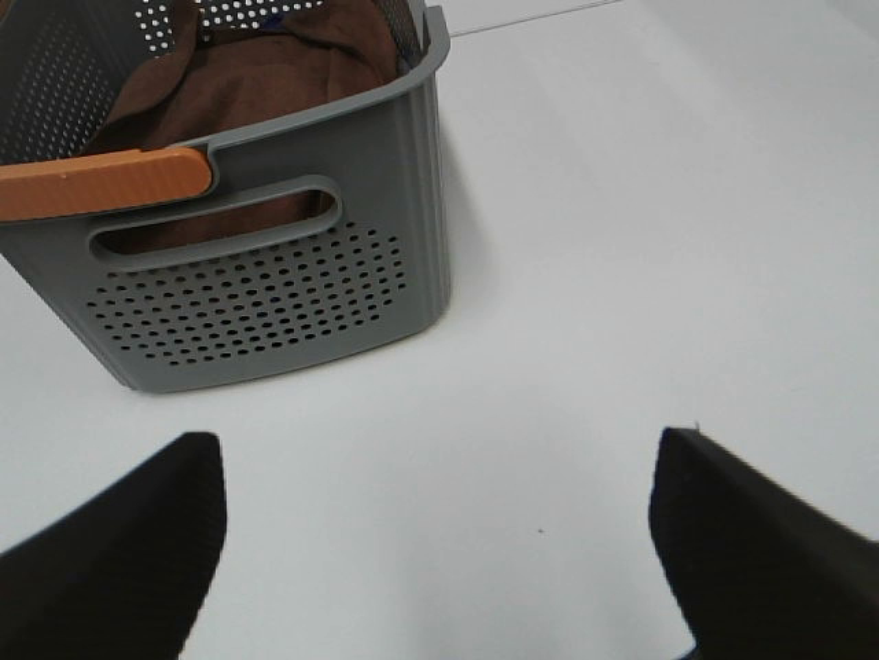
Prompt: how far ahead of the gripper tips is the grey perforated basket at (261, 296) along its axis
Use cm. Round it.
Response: Looks like 25 centimetres.

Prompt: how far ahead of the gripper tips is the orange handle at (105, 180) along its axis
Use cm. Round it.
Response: Looks like 19 centimetres.

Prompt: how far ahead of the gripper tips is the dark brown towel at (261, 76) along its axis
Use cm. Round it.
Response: Looks like 38 centimetres.

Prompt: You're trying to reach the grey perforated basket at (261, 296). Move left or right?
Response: Looks like left.

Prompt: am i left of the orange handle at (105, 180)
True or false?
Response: false

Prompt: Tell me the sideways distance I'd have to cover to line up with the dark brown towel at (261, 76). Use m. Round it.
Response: 0.11 metres left or so.

